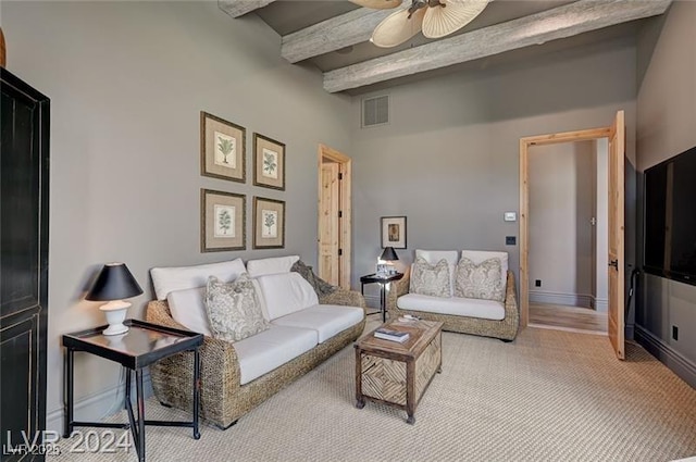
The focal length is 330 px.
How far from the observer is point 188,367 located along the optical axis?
201 cm

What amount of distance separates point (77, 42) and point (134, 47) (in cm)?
37

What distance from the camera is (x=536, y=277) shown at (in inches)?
213

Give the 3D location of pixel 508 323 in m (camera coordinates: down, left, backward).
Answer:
(0.97, -1.68, -3.41)

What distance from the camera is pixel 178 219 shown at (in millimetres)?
2631

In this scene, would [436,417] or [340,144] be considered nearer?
[436,417]

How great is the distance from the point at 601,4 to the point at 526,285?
2.96 metres

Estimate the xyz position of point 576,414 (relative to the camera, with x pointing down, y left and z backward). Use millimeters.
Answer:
(1179, -1468, -2096)

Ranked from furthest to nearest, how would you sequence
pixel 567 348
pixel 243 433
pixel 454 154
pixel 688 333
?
pixel 454 154 > pixel 567 348 > pixel 688 333 > pixel 243 433

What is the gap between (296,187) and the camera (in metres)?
4.07

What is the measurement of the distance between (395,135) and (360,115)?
68 centimetres

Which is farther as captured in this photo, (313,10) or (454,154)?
(454,154)

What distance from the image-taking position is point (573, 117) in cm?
391

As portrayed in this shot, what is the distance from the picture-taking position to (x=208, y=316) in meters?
2.28

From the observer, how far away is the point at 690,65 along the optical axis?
2.52m

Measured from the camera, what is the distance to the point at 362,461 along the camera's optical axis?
1.68 m

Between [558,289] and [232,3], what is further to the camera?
[558,289]

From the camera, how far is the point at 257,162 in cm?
341

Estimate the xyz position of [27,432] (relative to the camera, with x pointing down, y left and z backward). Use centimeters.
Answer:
(90, 143, -146)

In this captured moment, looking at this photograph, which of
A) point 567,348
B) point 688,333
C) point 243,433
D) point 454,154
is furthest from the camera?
point 454,154

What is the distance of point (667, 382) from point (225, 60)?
15.0 feet

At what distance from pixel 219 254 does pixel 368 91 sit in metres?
3.46

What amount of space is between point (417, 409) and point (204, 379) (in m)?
1.36
